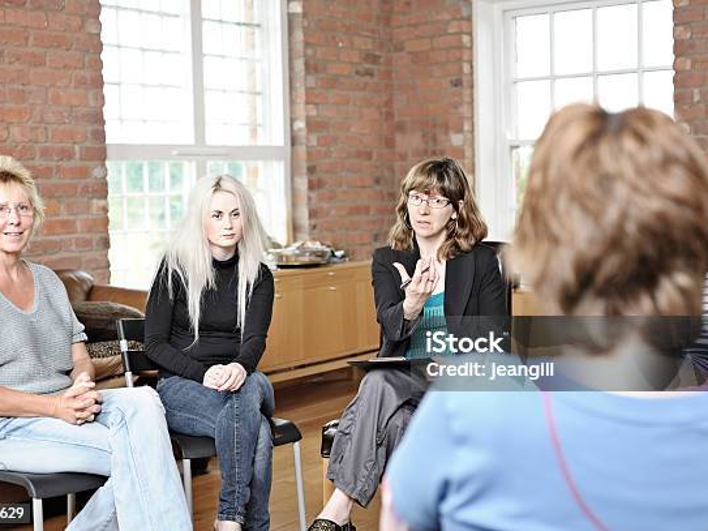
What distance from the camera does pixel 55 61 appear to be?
5530 mm

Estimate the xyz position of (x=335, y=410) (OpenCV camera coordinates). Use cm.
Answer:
(-10, 80, 600)

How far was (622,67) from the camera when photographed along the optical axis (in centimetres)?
691

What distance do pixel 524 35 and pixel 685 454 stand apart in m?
6.58

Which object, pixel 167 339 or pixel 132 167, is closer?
pixel 167 339

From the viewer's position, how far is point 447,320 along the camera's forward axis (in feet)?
12.0

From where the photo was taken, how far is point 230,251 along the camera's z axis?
3745 mm

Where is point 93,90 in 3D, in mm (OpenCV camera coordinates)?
(-1372, -920, 5728)

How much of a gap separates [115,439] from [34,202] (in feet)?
2.61

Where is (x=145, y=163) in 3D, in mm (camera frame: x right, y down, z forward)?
(-1191, -581, 6219)

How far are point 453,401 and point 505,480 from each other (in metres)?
0.09

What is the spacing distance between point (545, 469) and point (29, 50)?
4903 millimetres

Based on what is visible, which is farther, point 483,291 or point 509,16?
point 509,16

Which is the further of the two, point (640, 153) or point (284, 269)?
point (284, 269)

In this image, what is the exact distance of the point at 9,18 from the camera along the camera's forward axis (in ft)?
17.5

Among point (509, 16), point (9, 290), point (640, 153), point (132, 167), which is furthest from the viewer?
point (509, 16)

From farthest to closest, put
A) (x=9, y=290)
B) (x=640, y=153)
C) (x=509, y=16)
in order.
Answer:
(x=509, y=16) > (x=9, y=290) > (x=640, y=153)

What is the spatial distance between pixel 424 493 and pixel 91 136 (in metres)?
4.99

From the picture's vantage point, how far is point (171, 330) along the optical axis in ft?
12.0

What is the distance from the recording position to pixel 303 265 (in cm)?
629

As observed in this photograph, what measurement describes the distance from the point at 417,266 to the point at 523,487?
94.9 inches

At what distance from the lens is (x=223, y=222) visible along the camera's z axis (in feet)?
12.0

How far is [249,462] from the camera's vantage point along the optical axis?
3369 mm
